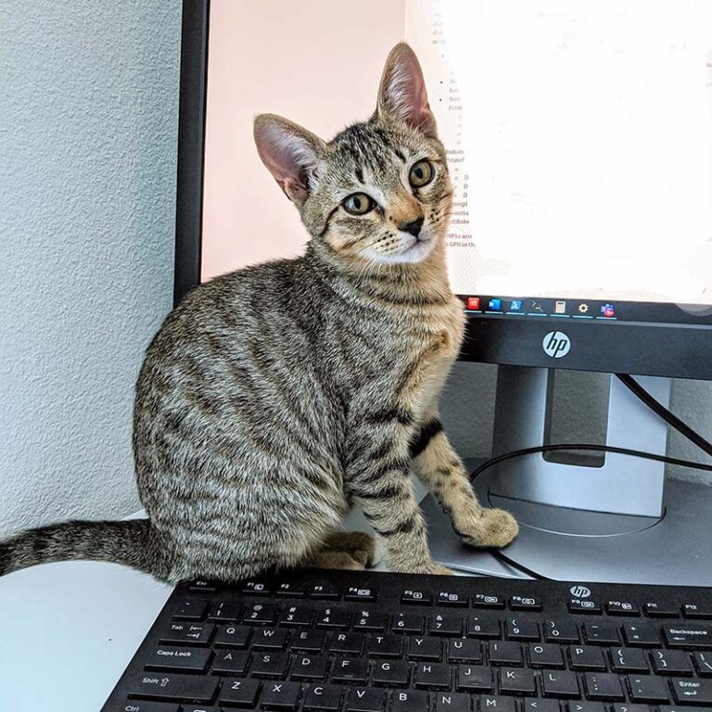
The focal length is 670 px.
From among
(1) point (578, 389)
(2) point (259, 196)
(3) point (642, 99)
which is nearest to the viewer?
(3) point (642, 99)

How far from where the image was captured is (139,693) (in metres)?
0.44

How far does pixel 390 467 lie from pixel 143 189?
1.54ft

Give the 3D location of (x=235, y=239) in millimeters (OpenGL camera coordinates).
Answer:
(-145, 141, -810)

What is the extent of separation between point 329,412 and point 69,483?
323 mm

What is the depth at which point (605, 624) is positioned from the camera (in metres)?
0.50

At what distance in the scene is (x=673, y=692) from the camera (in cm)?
43

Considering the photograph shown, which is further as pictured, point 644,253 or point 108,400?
point 108,400

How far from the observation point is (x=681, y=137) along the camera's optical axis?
0.67 metres

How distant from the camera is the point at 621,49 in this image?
0.67 meters

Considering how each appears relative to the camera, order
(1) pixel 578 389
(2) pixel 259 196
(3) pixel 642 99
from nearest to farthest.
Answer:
(3) pixel 642 99
(2) pixel 259 196
(1) pixel 578 389

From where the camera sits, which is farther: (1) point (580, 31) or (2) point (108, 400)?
(2) point (108, 400)

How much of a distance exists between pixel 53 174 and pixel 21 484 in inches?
13.2

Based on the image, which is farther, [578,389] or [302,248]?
[578,389]

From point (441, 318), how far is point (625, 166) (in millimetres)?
243

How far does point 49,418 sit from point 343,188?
41cm

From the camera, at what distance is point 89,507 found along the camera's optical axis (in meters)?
0.81

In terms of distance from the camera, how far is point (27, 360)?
2.34ft

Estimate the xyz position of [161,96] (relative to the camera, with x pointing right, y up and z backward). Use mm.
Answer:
(-248, 330, -854)

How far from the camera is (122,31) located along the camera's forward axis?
0.79 metres

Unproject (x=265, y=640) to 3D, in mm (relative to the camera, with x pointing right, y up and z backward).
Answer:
(-67, -210, -496)

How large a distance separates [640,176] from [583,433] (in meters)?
0.44

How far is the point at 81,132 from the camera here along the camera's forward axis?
0.75 meters
